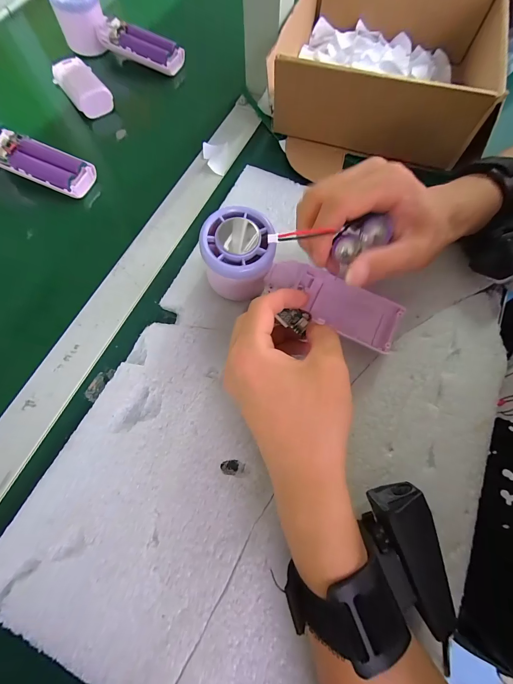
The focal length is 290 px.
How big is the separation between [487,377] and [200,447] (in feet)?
0.746

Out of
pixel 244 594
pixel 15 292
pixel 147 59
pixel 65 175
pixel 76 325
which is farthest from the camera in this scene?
pixel 15 292

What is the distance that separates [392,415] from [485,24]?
0.463 meters

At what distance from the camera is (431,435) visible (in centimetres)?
21.1

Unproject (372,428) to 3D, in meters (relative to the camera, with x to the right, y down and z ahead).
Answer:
(0.086, 0.065, 0.215)

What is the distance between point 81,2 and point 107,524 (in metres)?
0.566

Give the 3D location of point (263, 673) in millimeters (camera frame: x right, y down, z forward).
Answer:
(4, 195, 169)

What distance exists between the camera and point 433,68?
34.2cm

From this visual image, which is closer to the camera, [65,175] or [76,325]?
[76,325]

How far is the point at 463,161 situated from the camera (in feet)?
0.956

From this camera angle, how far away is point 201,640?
6.81 inches

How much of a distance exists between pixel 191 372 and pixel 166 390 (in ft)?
0.077

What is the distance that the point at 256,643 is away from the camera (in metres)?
0.174

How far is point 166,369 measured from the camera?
0.758ft

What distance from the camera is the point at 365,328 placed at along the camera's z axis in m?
0.228

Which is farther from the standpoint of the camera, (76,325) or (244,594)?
(76,325)

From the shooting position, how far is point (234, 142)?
1.065 feet

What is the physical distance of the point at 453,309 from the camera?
0.248m

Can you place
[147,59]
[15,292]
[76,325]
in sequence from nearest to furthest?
[76,325], [147,59], [15,292]

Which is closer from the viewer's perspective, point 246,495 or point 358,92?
point 246,495

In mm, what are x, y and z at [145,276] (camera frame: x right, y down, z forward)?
(-105, -62, 272)

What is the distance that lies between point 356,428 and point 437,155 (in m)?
0.289

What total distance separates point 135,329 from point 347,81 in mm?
291
